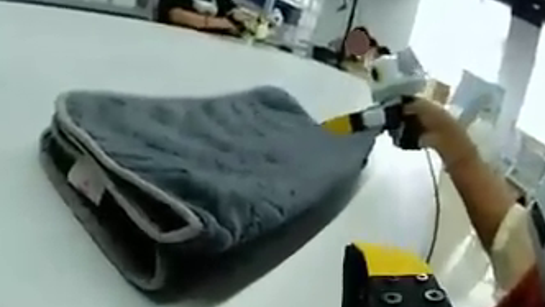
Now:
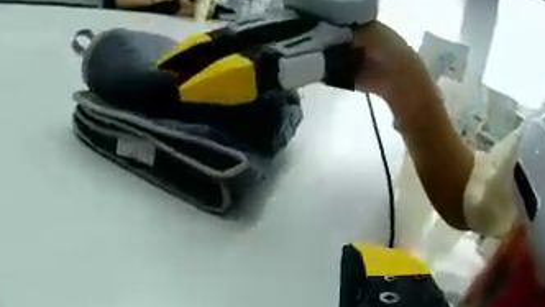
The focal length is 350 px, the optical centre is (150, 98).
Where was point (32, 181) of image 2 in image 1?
hidden
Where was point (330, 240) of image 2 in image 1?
hidden
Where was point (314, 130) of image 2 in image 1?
hidden
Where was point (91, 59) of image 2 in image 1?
moved
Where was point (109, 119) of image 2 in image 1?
moved
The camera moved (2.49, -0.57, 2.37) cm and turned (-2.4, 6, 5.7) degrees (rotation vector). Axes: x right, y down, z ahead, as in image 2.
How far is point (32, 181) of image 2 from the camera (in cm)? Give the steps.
Match in image 1: hidden, so can't triangulate
Depth ≈ 22.1 cm
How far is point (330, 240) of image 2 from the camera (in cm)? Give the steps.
Match in image 1: hidden, so can't triangulate
Depth ≈ 20.9 cm
